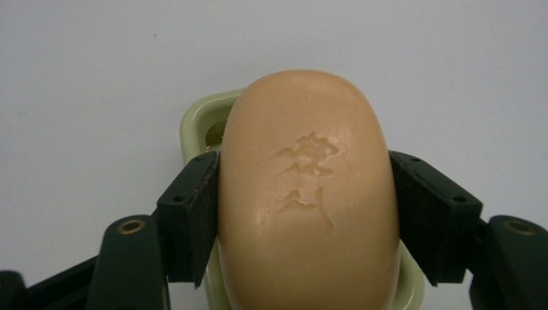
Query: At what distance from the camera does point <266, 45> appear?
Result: 201 mm
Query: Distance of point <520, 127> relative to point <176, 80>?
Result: 225 mm
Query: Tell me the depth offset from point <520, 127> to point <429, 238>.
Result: -104 mm
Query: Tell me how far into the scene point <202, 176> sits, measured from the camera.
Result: 80 mm
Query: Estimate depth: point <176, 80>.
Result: 188 mm
